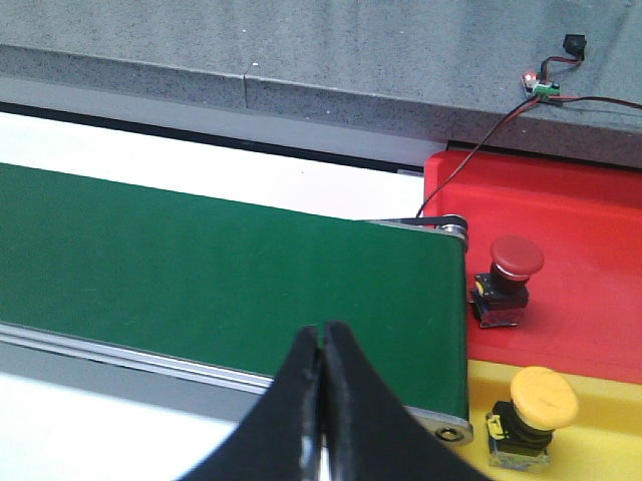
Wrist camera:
> If the picture loses rows of pixels from its bottom, does the yellow button at (545, 400) outlast the red button at (516, 255)?
no
> Which has less clearance from the photo's top edge, the red button at (516, 255) or the yellow button at (545, 400)?
the red button
